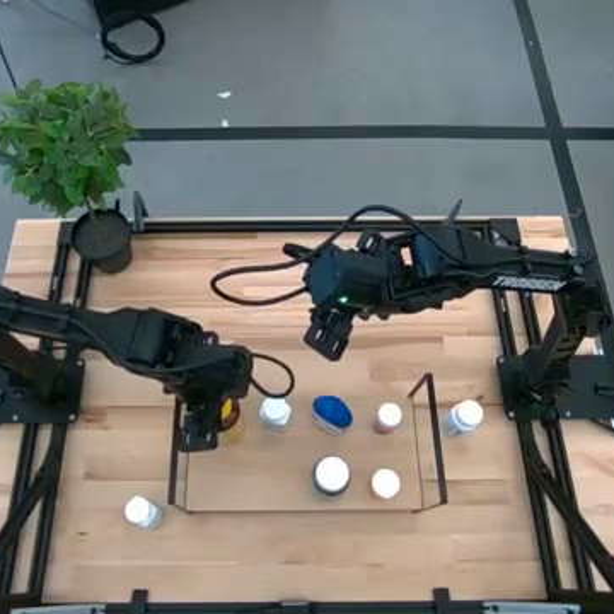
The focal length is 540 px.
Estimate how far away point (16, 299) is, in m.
0.636
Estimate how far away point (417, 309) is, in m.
0.617
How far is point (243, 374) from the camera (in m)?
0.696
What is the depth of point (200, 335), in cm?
83.2
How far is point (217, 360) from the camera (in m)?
0.660
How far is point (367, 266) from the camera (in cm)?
57.5
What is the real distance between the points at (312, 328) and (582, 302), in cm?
32.2
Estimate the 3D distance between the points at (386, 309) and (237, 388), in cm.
20.8
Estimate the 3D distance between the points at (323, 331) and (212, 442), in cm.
22.3
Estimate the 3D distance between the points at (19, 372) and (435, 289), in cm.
64.2
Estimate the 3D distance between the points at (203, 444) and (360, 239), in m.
0.351
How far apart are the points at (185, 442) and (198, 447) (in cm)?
2.1
